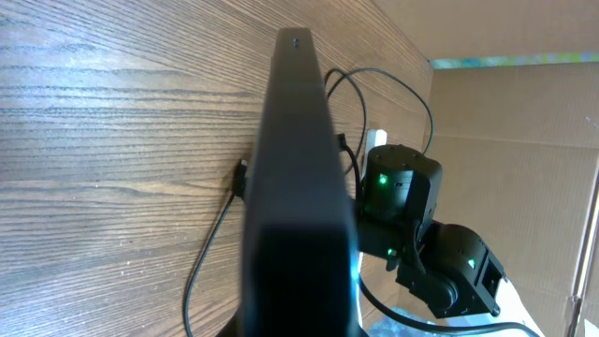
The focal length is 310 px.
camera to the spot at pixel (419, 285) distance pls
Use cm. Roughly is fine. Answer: 29 centimeters
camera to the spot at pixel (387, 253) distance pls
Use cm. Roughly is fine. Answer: 32 centimeters
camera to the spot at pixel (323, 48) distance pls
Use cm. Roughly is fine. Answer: 52 centimeters
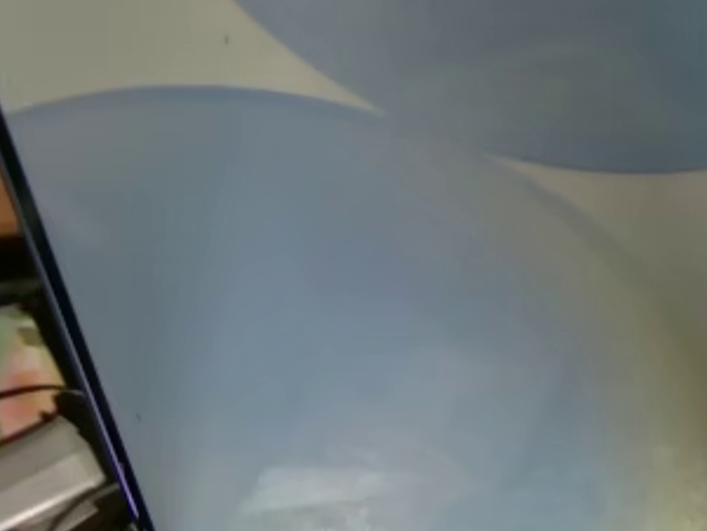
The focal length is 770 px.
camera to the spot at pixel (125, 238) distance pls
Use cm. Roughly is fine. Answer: 7 centimeters
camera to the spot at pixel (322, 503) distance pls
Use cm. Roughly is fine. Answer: 8 centimeters
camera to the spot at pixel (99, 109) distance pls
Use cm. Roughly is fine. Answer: 6 centimeters
